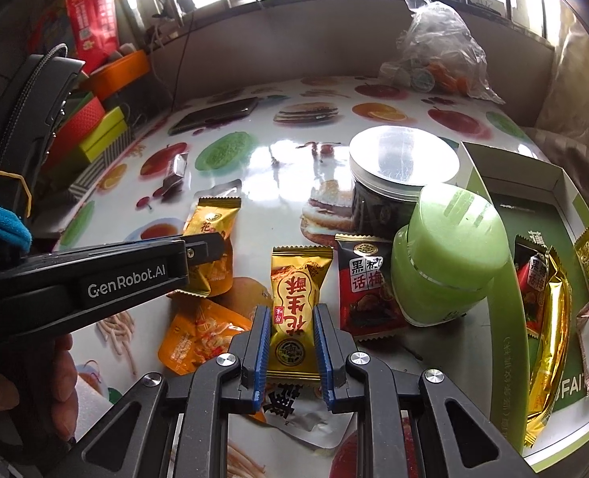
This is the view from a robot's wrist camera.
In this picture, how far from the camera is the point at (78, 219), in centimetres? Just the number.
28.2

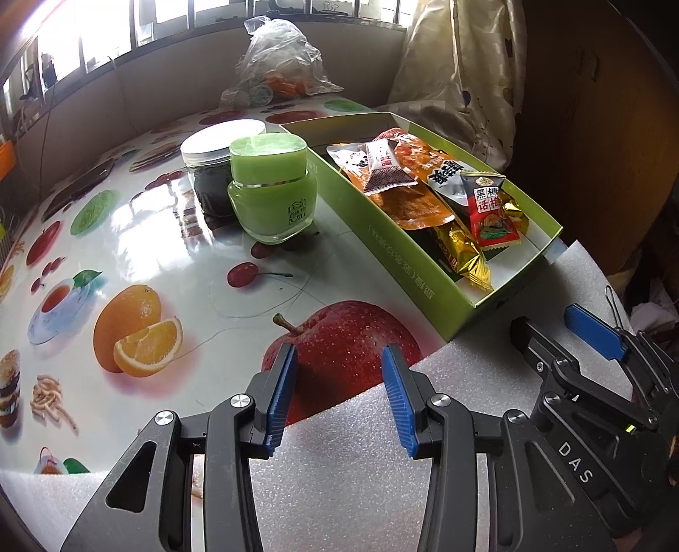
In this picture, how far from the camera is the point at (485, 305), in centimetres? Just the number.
11.7

